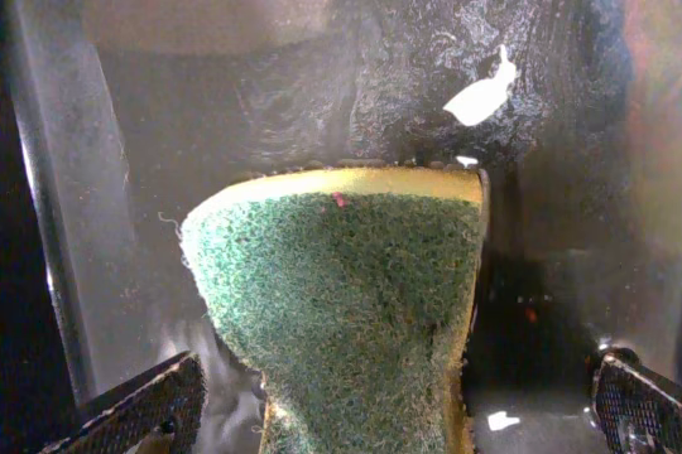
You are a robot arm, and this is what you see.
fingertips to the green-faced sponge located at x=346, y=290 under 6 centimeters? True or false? True
